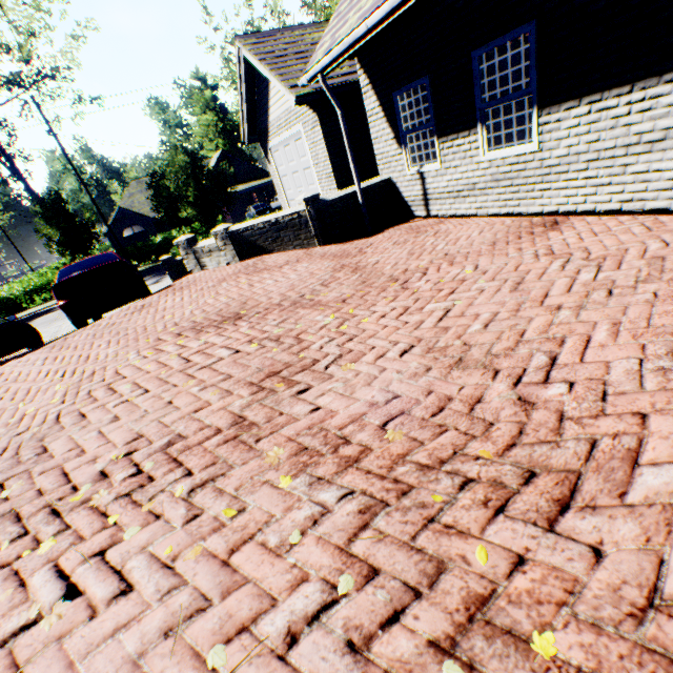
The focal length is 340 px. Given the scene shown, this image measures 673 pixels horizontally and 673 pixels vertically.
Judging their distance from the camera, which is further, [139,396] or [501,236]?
[501,236]

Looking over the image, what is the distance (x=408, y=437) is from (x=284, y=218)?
6594 mm

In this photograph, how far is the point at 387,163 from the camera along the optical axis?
8133 millimetres

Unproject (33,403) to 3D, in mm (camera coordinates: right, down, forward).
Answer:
(-3818, 840, 4234)

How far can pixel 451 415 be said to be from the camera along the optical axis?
7.61ft

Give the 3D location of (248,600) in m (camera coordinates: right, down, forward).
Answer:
(-0.42, 1.26, 1.60)

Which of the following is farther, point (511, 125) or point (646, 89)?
point (511, 125)

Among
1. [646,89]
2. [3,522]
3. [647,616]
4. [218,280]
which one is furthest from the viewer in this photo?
[218,280]

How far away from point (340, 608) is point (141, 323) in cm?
596

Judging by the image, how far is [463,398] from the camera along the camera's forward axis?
8.03ft

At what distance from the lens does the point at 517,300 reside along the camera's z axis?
346cm

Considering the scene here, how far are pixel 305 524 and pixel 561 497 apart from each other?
1330 mm

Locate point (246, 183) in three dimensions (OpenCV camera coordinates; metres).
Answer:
(-10.43, -17.75, 39.03)

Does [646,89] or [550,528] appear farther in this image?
[646,89]

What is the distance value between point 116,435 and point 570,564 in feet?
11.2

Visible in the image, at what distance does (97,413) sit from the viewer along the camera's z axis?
11.5 ft

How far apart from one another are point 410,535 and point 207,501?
1306 millimetres

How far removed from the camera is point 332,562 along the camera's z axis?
65.7 inches

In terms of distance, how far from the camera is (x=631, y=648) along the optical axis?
1.18m

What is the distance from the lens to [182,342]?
181 inches

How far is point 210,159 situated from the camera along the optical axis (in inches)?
1682

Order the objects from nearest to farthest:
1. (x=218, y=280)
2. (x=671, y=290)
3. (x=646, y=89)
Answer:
(x=671, y=290) → (x=646, y=89) → (x=218, y=280)

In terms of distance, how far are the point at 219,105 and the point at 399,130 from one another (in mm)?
74674
